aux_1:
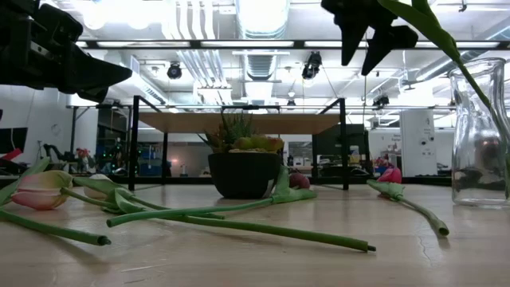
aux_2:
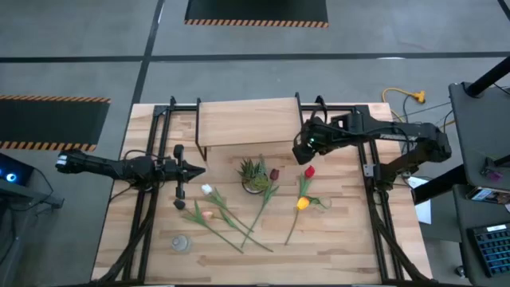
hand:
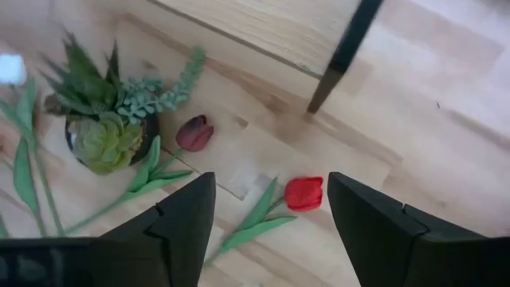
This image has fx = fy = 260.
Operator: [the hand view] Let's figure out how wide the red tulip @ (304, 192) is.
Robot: Around 4.5 centimetres.
